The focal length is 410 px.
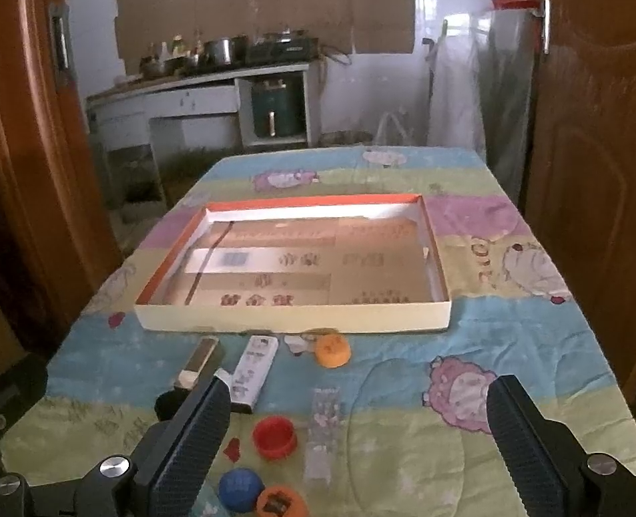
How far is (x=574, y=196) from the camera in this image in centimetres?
86.6

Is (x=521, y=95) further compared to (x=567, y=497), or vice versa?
(x=521, y=95)

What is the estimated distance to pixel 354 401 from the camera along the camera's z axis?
0.983ft

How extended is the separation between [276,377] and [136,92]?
6.366ft

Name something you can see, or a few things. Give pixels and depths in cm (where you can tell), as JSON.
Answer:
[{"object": "red cap", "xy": [274, 437], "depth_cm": 26.9}, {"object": "table", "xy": [503, 322], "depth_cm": 35.3}, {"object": "clear strip", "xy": [324, 435]}, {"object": "blue cap", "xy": [241, 489], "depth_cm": 23.0}, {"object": "orange cap", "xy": [281, 509], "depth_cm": 21.7}]

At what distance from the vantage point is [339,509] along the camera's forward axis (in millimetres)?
224

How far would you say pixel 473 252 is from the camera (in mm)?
458

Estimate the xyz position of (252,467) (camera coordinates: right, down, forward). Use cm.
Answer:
(-4.8, 14.3, 25.8)

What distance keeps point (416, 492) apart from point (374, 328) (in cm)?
15.7

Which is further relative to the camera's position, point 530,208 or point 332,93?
point 332,93

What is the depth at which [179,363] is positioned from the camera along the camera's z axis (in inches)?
13.73

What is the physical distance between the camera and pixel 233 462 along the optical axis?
0.26 m

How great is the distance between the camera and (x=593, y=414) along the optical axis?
0.25m

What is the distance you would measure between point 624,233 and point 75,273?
2.918ft

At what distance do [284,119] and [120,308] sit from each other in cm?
166.7

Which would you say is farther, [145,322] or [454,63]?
[454,63]

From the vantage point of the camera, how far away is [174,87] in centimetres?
179.6

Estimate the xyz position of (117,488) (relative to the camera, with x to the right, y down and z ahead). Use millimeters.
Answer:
(-41, 45, 66)
